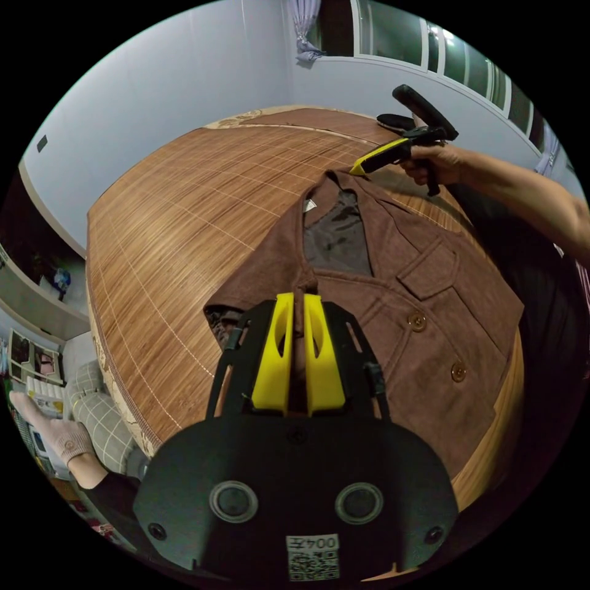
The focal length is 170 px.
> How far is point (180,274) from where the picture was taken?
about 214 mm
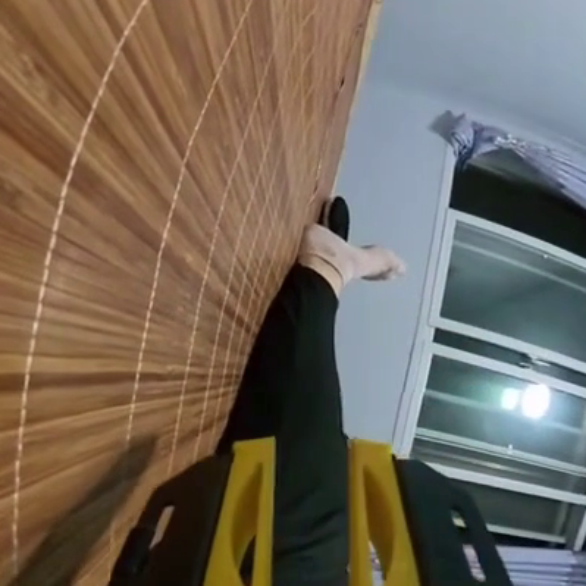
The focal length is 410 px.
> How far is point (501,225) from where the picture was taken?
about 3385 mm
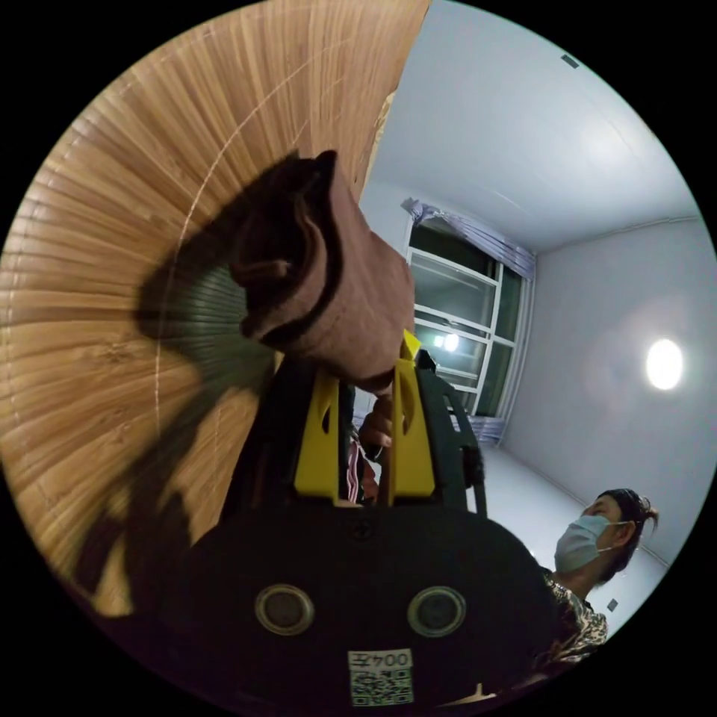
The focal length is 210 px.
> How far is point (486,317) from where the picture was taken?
about 2874 mm
